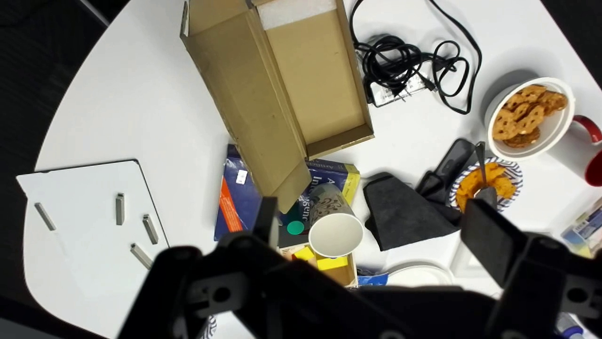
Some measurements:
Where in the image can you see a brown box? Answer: [273, 85]
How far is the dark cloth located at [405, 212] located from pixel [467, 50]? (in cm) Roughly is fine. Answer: 31 centimetres.
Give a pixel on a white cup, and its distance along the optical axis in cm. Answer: [336, 238], 55 centimetres
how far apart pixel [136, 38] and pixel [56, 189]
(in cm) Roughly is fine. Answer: 31 centimetres.
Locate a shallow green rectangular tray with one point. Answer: This image doesn't seem to have a shallow green rectangular tray in it.
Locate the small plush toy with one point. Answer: The camera can't see the small plush toy from here.
